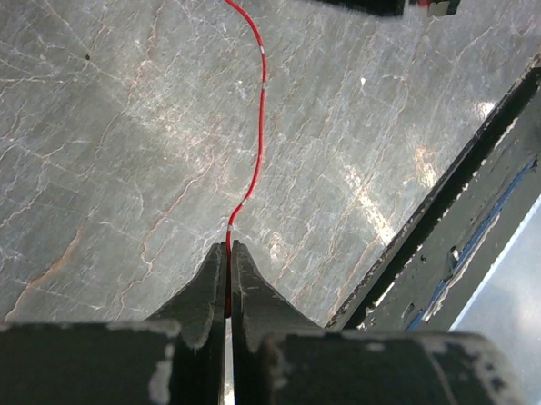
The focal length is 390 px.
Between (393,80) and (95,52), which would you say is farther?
(393,80)

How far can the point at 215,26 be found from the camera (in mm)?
195

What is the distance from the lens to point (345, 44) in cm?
24.8

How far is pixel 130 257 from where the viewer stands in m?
0.194

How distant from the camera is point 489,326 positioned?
0.459 meters

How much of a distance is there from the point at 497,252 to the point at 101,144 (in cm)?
41.2

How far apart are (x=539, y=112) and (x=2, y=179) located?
47.4cm

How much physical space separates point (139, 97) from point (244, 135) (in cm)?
6.2

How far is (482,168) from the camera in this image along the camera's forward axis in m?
0.381

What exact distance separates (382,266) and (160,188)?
20.3cm

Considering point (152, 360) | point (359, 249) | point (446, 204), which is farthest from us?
point (446, 204)

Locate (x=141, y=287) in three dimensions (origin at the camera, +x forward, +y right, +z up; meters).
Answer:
(0.201, -0.068, -0.045)

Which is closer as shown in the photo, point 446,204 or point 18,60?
point 18,60

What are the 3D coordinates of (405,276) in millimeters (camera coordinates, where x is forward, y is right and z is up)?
(345, 114, -63)

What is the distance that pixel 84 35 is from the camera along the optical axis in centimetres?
16.0

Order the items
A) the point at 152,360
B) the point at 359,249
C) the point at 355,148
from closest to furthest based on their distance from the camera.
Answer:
1. the point at 152,360
2. the point at 355,148
3. the point at 359,249

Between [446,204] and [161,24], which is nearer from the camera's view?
[161,24]

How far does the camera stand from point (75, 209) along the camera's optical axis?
0.173 m

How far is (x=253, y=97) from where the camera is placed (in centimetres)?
21.7

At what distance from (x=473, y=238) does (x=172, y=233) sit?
0.311 metres

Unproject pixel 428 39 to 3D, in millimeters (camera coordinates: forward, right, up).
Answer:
(295, 114, 119)

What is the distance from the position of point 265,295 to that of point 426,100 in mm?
266

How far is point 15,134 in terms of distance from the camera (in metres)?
0.152
